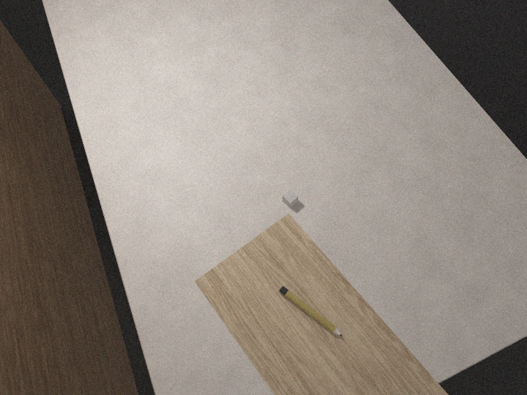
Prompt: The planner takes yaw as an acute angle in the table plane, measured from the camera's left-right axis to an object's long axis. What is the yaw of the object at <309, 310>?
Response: ~38 deg

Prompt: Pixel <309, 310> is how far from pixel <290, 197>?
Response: ~205 mm

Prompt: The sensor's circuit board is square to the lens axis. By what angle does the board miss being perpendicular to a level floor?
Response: ~64 deg

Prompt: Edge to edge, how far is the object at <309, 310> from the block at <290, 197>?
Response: ~151 mm

